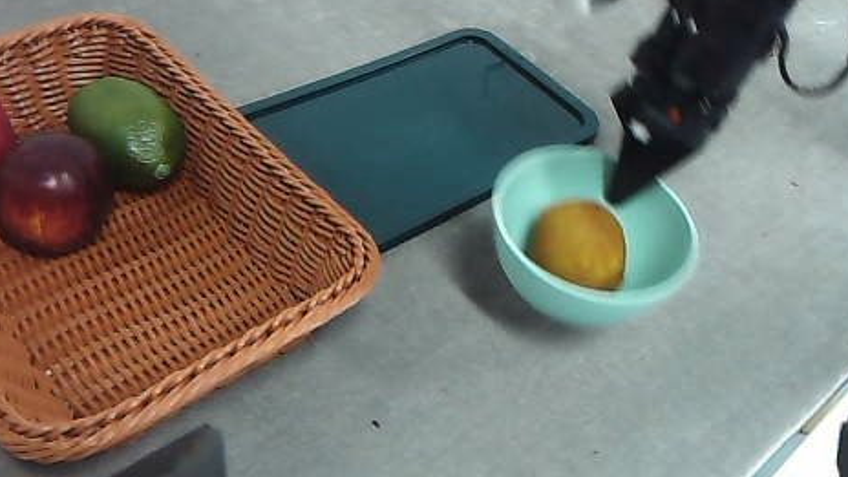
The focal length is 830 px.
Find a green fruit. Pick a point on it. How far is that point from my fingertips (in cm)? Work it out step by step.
Where the fingertips would meet: at (541, 443), depth ~ 12.3 cm
Green fruit: at (128, 123), depth ~ 48.4 cm
Forward = object depth - fingertip depth = 48.4 - 12.3 = 36.1 cm
Right of the fingertips ~ -23.7 cm
Down from the fingertips ~ -10.0 cm
Distance = sqrt(forward**2 + right**2 + down**2) = sqrt(36.1**2 + (-23.7)**2 + (-10.0)**2) = 44.3 cm
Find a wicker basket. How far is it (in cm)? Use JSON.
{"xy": [211, 271], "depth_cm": 48.8}
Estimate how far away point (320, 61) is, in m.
0.66
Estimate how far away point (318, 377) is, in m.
0.46
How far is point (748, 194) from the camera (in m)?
0.64
